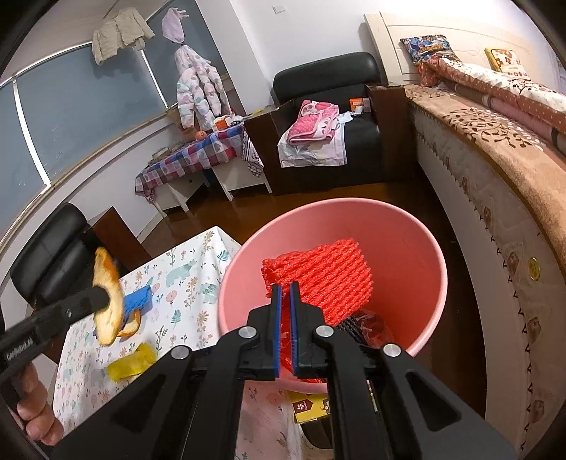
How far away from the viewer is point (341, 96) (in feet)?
4.078

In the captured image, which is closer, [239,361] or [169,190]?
[239,361]

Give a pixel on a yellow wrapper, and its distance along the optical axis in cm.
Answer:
(131, 364), 19.5 cm

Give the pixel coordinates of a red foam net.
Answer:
(325, 276)

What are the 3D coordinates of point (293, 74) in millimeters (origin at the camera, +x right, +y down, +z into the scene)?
(73, -1209, 1336)

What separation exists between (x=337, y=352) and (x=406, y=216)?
0.194m

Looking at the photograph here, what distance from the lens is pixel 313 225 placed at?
29.5 centimetres

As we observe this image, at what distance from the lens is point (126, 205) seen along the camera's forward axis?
5.380 ft

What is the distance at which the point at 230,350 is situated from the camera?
0.067m

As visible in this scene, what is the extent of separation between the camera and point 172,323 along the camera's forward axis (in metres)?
0.258

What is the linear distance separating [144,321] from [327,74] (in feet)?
5.540

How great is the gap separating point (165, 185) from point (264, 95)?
3.837 feet

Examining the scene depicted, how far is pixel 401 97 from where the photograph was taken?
0.801 m

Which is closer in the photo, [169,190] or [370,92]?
[370,92]

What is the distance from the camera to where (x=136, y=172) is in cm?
172.4

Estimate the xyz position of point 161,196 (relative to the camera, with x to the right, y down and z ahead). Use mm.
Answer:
(-1165, -352, 1834)

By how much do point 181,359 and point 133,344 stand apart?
299 millimetres

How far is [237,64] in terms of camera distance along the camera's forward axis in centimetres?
139.7

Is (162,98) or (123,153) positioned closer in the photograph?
(123,153)

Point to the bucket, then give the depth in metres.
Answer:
(421, 247), 0.192 metres
